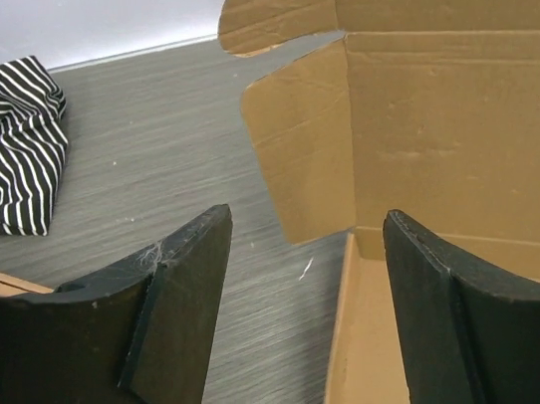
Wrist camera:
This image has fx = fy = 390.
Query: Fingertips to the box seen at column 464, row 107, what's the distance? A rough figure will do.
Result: 12 cm
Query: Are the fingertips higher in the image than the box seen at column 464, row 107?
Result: no
